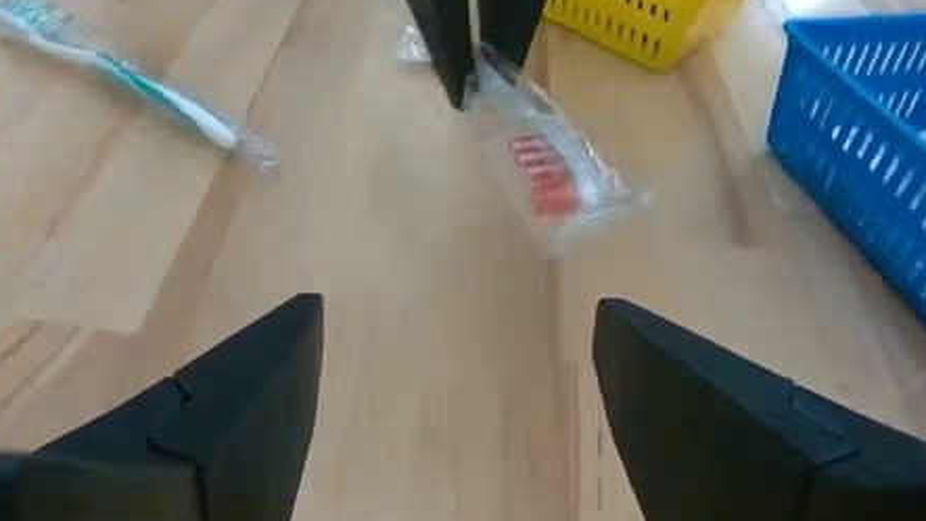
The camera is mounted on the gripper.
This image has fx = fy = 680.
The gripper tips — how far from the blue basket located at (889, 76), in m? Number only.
0.302
